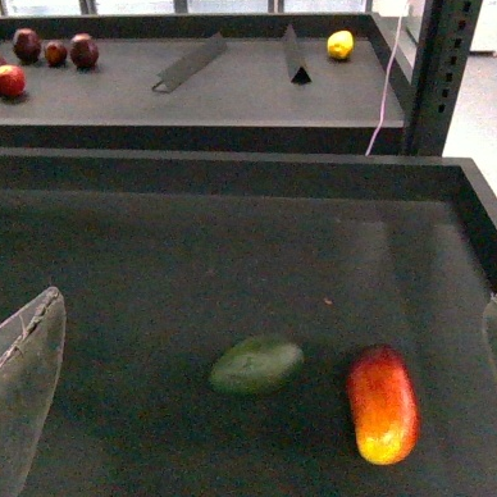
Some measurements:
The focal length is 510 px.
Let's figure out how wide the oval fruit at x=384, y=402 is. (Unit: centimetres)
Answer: Approximately 6.2 centimetres.
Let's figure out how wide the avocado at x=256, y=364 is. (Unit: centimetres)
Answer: Approximately 5.4 centimetres.
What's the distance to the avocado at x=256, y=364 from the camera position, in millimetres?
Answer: Approximately 507 millimetres.
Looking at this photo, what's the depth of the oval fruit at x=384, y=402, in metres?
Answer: Approximately 0.458 metres.
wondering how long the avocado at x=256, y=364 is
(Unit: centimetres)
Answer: Approximately 9.5 centimetres.
